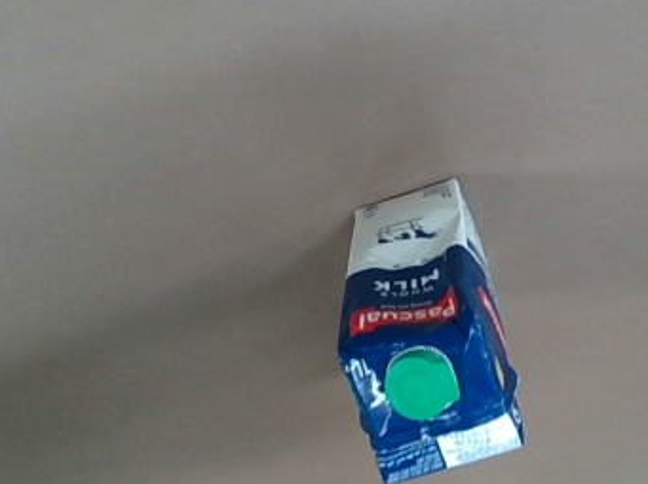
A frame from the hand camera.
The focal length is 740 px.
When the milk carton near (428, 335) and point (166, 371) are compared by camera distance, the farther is point (166, 371).
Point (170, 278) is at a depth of 21.4 inches.
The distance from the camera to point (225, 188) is 20.3 inches.
